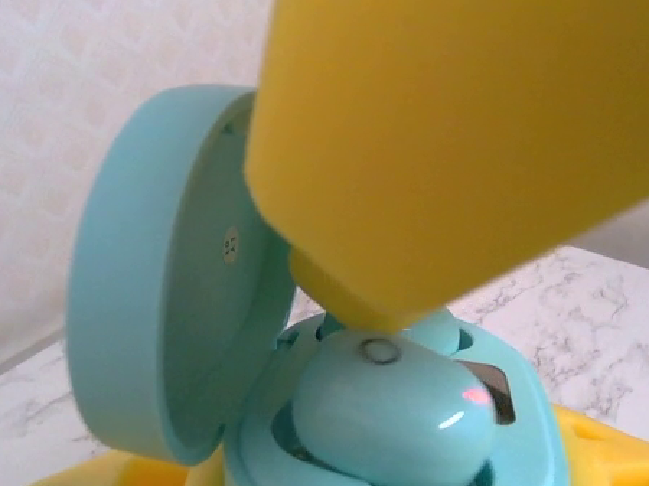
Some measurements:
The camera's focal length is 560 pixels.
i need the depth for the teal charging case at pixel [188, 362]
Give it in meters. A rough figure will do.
Depth: 0.07 m.
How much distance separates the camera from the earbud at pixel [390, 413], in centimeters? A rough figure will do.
Roughly 5 cm.
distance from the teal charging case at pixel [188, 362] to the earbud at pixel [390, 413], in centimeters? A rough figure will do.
3 cm
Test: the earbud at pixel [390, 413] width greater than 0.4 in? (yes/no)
yes
